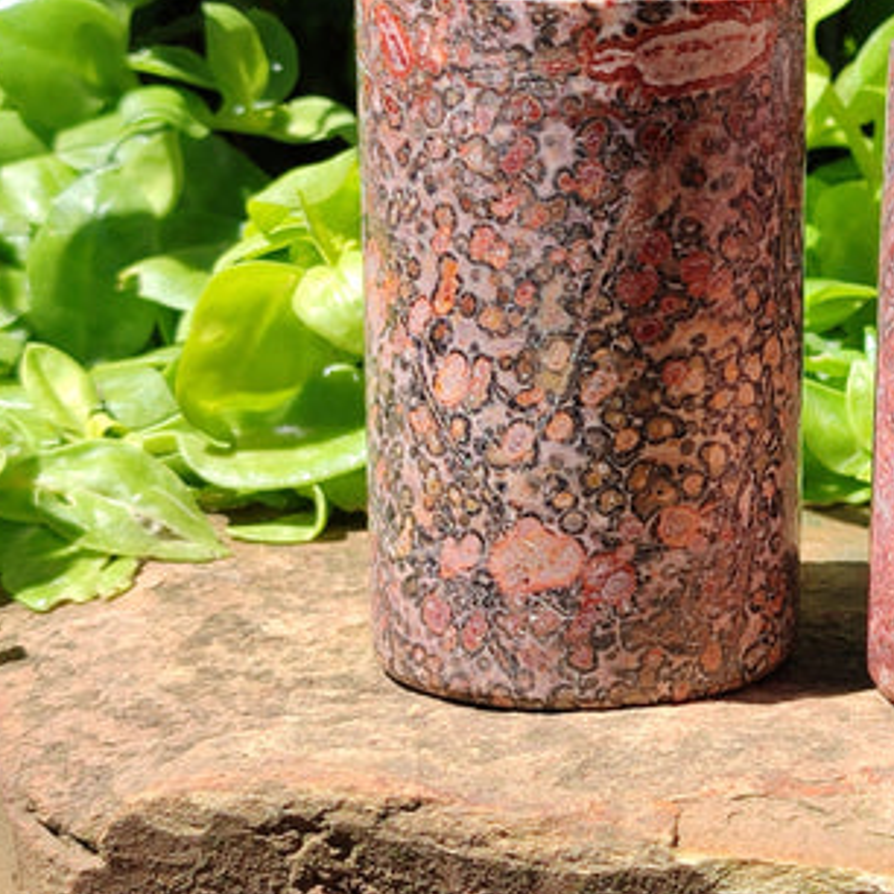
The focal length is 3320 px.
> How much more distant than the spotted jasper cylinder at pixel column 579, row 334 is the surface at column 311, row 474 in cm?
by 7.7cm
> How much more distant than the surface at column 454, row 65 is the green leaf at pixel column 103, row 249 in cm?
by 11.3cm
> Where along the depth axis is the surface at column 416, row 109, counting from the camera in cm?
Approximately 44.8cm.
